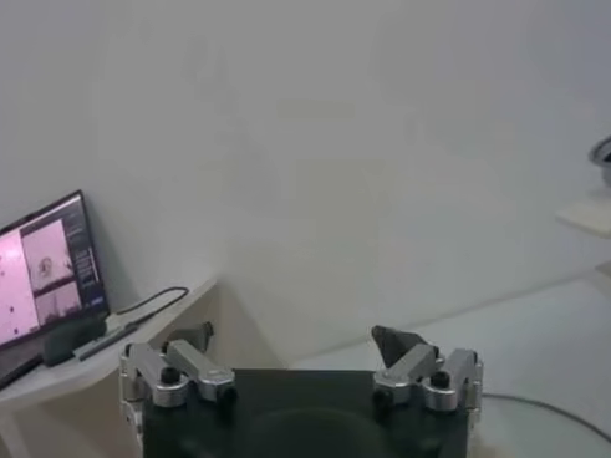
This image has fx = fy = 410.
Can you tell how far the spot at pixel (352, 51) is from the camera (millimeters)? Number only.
604
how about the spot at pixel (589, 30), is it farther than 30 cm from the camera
yes
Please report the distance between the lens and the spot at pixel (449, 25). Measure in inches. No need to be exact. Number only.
23
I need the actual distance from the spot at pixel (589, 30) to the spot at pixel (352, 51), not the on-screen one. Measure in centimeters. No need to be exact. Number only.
30
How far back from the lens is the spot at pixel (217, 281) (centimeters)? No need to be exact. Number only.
70
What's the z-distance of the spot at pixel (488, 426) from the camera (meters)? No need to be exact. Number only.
0.38
